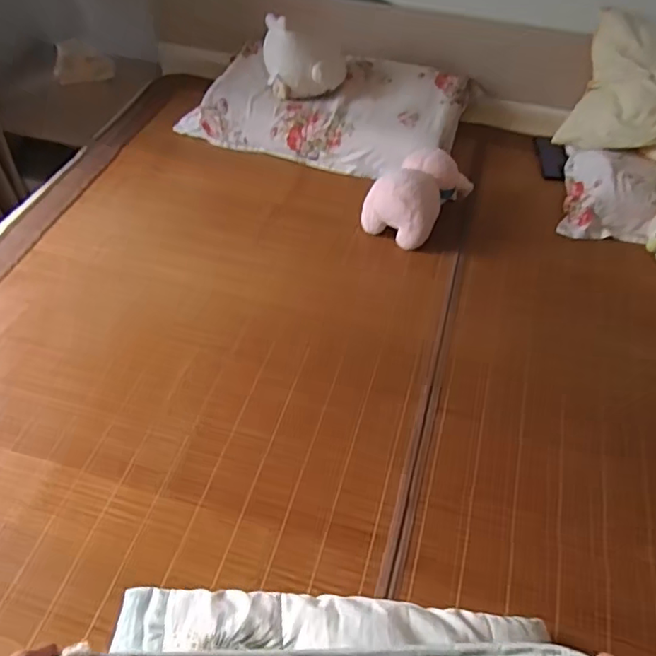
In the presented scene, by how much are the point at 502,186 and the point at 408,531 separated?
0.815 m

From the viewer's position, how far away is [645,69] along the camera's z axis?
1194mm

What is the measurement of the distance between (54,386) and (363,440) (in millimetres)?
481

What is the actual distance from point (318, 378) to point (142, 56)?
1.319 meters

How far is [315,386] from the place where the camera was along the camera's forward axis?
888mm

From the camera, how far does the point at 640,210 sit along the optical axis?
114.3 centimetres

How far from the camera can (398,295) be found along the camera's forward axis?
1024mm

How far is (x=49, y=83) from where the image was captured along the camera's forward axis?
1.528m

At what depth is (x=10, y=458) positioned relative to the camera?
2.609ft

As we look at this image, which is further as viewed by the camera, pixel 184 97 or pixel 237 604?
pixel 184 97

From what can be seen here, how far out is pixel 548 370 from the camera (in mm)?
962

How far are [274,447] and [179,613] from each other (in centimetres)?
26.1

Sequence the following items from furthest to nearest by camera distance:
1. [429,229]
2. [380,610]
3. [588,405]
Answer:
[429,229] > [588,405] > [380,610]

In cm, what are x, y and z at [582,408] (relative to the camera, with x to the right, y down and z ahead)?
(41.2, 13.1, 91.0)

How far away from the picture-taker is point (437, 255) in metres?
1.100

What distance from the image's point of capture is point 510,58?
155.9 cm

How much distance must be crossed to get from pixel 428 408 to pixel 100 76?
1.406m

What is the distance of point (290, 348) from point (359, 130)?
1.865 feet

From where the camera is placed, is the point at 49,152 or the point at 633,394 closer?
the point at 633,394

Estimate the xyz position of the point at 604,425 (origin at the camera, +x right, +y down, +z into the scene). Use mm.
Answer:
(437, 154, 890)

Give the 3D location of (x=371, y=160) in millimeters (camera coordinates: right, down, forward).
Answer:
(96, -371, 1243)

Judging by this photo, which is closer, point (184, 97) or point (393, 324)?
point (393, 324)

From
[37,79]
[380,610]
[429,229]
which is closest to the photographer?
[380,610]
